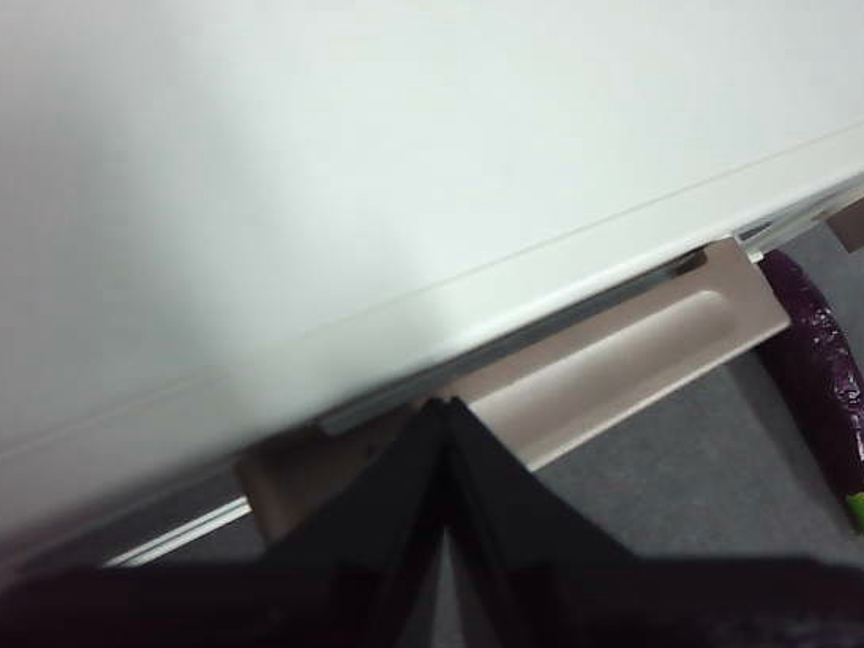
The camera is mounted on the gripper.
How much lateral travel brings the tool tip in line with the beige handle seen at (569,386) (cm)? Right by 2.5 centimeters
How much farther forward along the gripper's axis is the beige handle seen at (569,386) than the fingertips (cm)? 2.6 centimeters
